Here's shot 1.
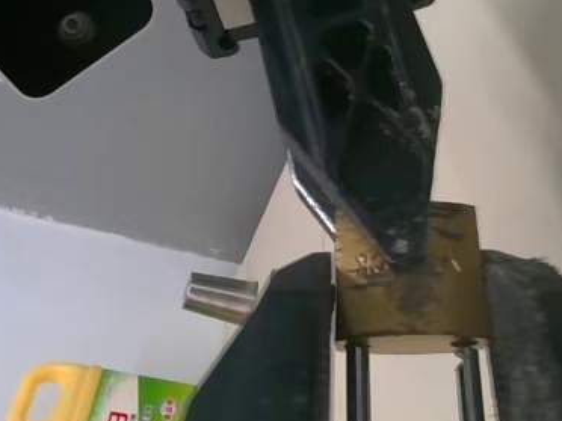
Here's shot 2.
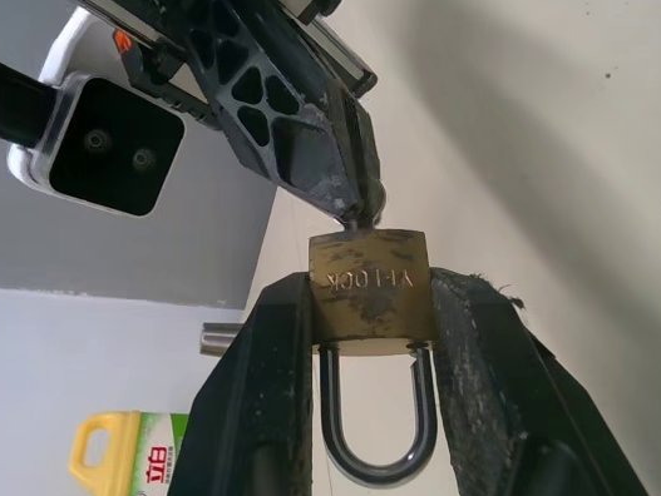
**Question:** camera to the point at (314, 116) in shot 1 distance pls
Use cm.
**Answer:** 10.1 cm

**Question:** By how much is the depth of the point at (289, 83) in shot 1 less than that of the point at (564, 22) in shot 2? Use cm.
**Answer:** 5.8 cm

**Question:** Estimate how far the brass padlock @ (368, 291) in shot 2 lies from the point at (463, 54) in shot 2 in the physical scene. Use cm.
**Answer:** 17.8 cm

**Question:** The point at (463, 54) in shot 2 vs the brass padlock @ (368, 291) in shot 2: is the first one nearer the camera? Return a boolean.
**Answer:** False

